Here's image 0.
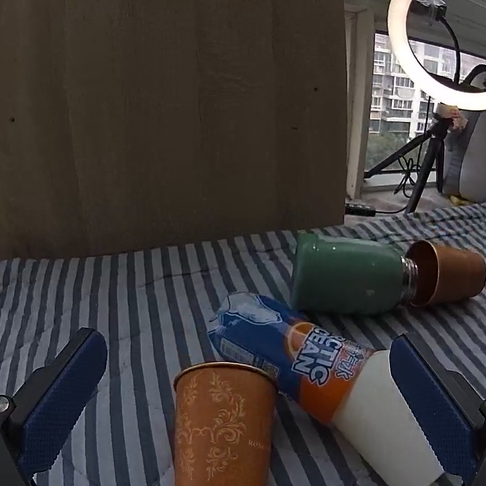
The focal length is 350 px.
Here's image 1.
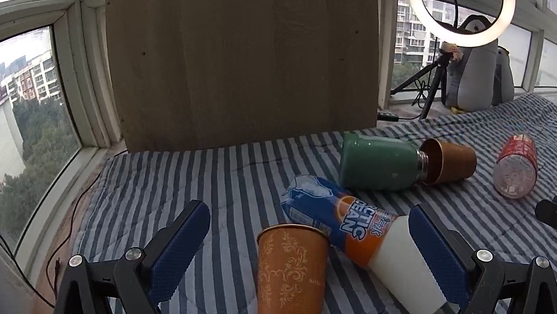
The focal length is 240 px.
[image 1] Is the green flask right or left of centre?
Right.
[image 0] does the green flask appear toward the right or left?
Right.
